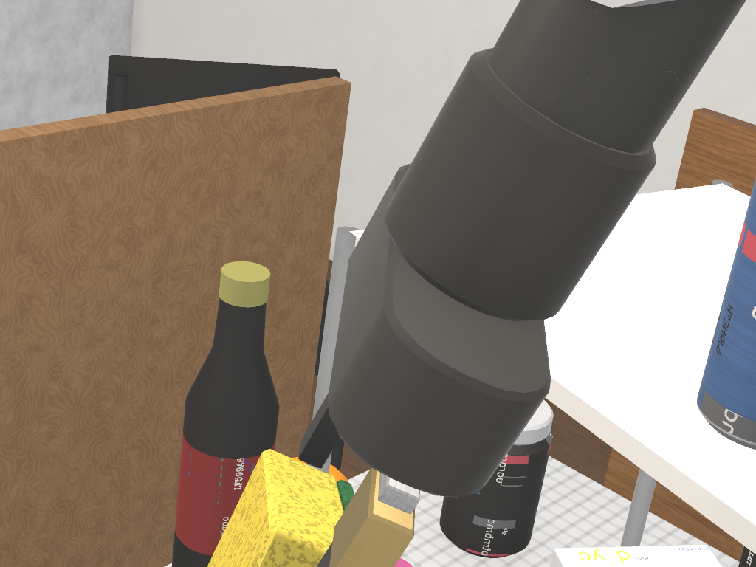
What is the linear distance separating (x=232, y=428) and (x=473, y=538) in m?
0.23

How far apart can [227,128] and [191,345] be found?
0.20 metres

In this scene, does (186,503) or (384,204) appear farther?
(186,503)

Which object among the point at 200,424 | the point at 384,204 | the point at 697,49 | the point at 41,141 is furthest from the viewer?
the point at 41,141

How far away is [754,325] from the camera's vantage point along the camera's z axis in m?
0.50

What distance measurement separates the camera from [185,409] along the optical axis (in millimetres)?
839

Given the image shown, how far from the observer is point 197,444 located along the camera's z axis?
0.83 meters

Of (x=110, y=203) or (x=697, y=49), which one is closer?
(x=697, y=49)

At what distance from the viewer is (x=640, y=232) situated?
0.72 meters

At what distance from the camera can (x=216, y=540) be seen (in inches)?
33.62

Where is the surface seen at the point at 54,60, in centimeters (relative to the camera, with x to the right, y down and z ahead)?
(-89.8, -61.8, 366.9)

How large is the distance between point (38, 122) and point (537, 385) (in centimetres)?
352.3

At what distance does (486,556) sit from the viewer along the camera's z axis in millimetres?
960

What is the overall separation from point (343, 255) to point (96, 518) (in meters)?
0.58

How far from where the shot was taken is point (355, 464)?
2815mm

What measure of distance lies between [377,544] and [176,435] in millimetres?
861

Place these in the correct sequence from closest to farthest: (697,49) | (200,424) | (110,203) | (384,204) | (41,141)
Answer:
(697,49)
(384,204)
(200,424)
(41,141)
(110,203)

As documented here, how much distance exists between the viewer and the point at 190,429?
2.733 feet

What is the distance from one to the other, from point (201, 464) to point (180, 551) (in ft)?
0.25

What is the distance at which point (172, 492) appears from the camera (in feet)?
3.98

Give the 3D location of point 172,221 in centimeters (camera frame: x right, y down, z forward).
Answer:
(-16.9, -5.1, 108.4)

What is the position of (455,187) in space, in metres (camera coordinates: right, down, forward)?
(0.021, -0.026, 0.354)
